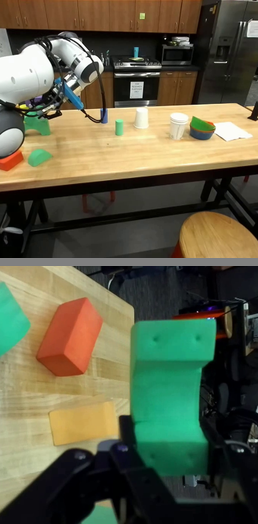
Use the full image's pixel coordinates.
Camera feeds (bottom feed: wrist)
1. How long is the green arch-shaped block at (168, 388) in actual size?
About 7.9cm.
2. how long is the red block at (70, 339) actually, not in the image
About 8.4cm.
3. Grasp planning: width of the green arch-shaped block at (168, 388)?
About 3.8cm.
